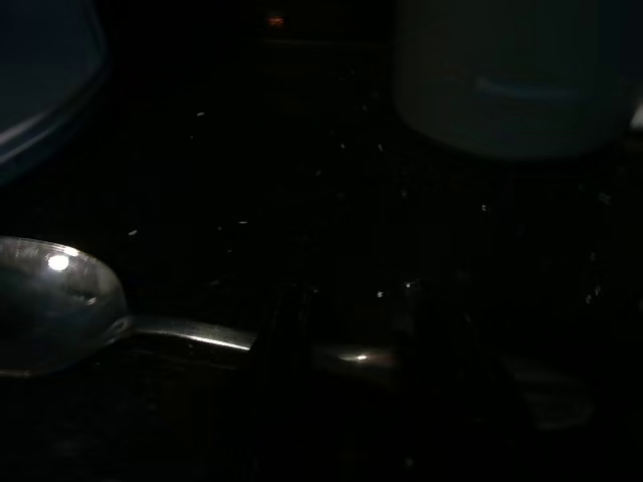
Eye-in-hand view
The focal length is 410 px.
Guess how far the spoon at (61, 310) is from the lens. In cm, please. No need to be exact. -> around 11cm
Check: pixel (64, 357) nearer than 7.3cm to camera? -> nope
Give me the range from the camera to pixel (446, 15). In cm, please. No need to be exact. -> around 15cm
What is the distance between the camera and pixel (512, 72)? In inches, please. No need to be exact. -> around 6in
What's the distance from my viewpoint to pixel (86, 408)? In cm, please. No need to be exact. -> around 10cm
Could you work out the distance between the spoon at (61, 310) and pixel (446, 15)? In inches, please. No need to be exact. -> around 6in
